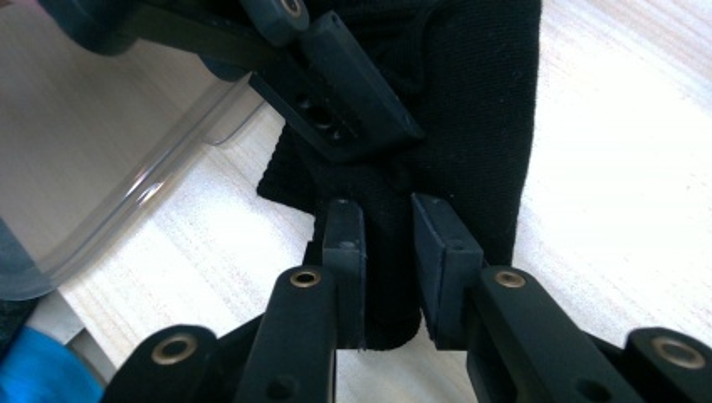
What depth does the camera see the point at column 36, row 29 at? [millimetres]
roughly 158 millimetres
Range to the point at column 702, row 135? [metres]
roughly 0.117 metres
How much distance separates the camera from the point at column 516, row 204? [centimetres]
roughly 8.5 centimetres
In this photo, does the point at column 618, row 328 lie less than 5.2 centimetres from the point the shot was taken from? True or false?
false
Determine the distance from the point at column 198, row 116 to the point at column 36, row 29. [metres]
roughly 0.091 metres
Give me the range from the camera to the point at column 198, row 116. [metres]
roughly 0.139 metres
